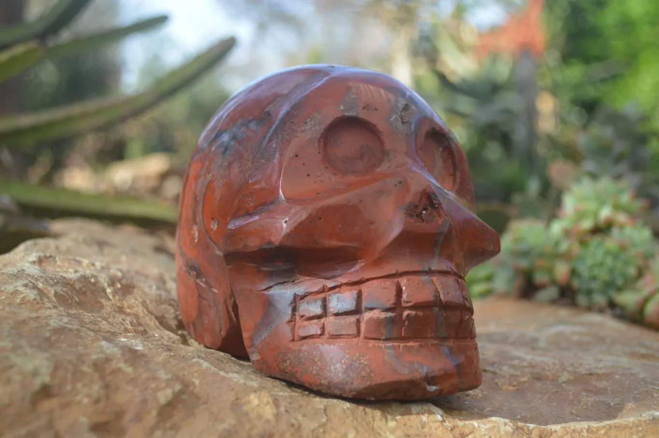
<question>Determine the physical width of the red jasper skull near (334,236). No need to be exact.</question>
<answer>Roughly 10 cm</answer>
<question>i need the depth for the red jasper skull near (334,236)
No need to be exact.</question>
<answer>Roughly 27 cm</answer>
